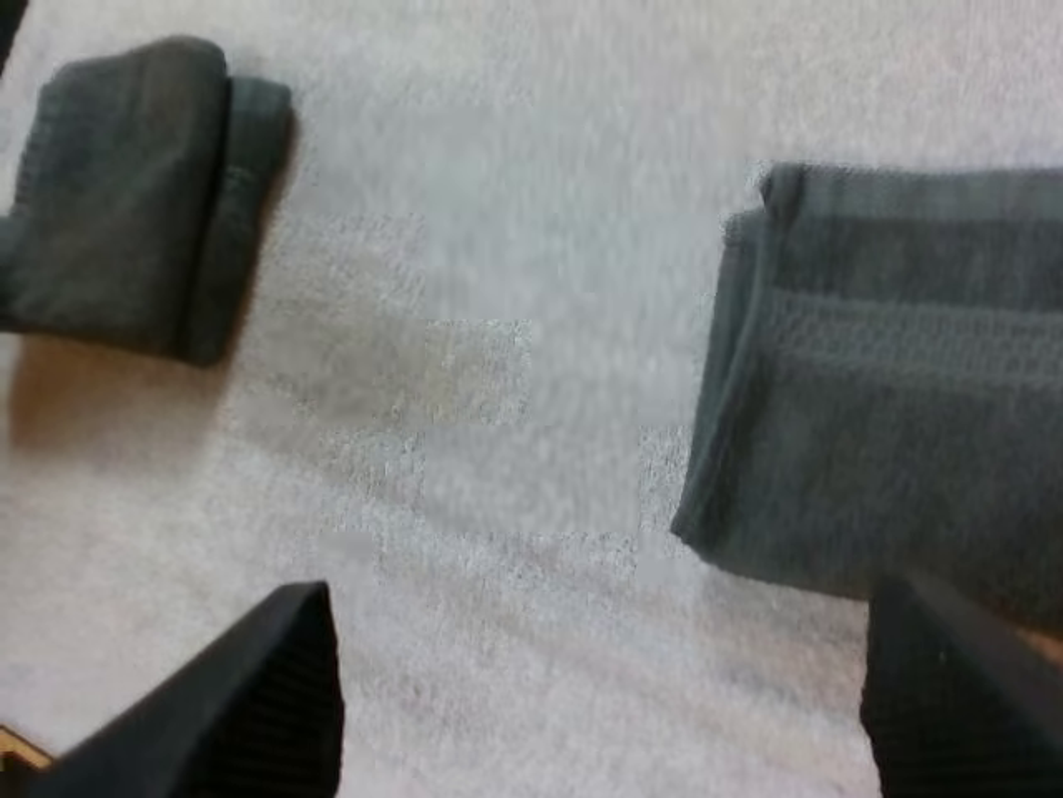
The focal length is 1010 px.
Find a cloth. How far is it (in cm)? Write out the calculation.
Location: (153, 157)
Edges: (101, 342), (186, 37)
Size in pixels = sqrt((186 - 101)^2 + (342 - 37)^2) = 317 px
Actual size: about 15.6 cm
Depth = focal length * actual size / size in pixels = 1010 * 15.6 / 317 = 49.7 cm
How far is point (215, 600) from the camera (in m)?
0.495
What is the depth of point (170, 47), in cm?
50.8
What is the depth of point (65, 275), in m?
0.507
